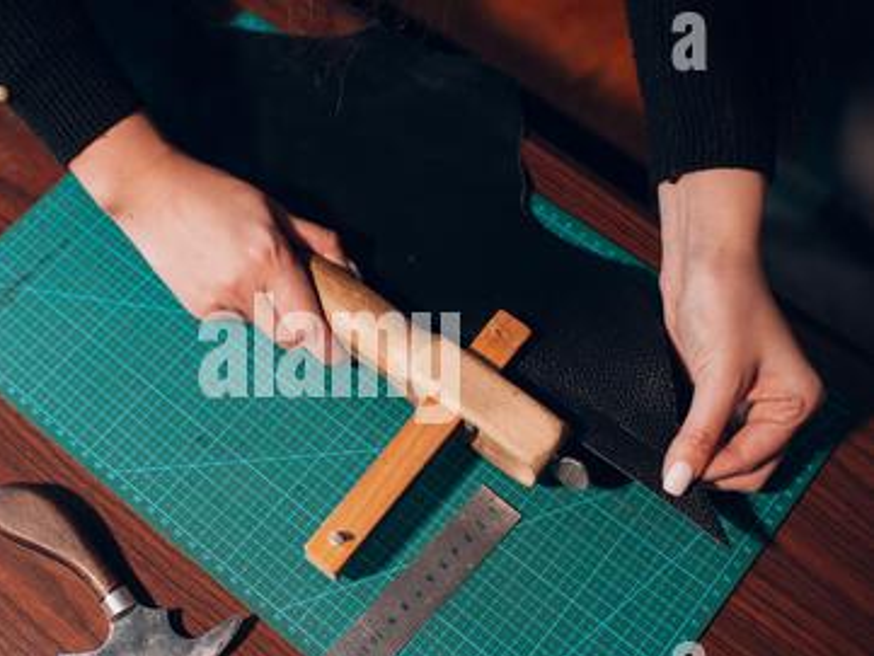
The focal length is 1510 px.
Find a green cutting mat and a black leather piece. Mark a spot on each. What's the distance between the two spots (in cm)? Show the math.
Green cutting mat: at (306, 456), depth: about 76.4 cm
Black leather piece: at (429, 206), depth: about 78.8 cm
Difference in the image plane: about 14.4 cm
Depth difference = 78.8 - 76.4 = 2.4 cm
Distance = sqrt(difference in the image plane^2 + depth difference^2) = sqrt(14.4^2 + 2.4^2) = 14.6 cm
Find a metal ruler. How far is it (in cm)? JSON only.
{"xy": [395, 616], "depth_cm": 73.5}
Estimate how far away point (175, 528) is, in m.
0.749
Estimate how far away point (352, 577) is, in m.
0.742
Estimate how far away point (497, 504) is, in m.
0.752
